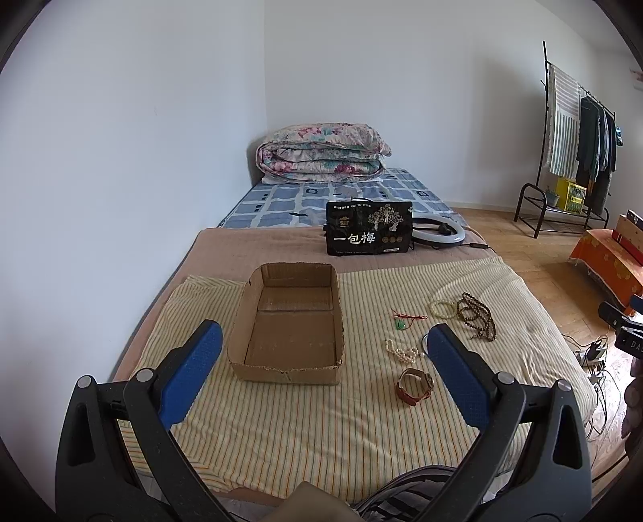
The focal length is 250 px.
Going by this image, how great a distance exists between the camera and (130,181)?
411 mm

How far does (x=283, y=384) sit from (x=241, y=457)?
0.141m

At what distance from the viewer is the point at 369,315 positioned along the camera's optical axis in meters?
0.479

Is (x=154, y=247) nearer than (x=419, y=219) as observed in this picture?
Yes

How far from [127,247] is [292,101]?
1.539m

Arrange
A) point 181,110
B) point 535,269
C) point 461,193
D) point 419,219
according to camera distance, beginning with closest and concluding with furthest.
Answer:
1. point 181,110
2. point 419,219
3. point 535,269
4. point 461,193

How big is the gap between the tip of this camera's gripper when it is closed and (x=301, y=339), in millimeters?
320

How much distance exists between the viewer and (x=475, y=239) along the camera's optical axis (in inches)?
29.53

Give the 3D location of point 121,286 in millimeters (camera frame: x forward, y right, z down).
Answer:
(399, -430, 71)

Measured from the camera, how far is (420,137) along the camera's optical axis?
5.364 ft

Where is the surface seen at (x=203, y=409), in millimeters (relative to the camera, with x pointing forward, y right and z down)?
(297, -186, 243)

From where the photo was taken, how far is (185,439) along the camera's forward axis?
24.6cm

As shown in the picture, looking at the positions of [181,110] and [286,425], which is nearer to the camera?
[286,425]

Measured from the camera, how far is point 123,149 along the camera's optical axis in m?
0.367

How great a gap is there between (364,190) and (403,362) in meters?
0.993

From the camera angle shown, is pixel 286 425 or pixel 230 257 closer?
pixel 286 425

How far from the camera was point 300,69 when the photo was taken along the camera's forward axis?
4.551 ft

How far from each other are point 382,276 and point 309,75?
1559mm

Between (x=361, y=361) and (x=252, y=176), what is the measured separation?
1252 mm

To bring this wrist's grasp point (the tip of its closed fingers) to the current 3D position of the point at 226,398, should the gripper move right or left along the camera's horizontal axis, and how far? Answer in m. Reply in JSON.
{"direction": "left", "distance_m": 0.151}

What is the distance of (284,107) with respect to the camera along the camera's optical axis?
1.533m

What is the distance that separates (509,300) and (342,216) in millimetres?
490

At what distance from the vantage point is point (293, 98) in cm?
150.0

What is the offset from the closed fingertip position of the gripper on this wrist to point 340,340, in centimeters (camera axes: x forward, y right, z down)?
(24.4, 2.9, 10.3)

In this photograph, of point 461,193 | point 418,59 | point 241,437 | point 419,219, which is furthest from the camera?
point 461,193

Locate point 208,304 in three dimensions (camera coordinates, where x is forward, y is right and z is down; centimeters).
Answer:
(49.7, -25.0, 11.1)

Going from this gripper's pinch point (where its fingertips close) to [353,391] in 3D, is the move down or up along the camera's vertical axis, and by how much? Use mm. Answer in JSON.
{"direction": "down", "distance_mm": 178}
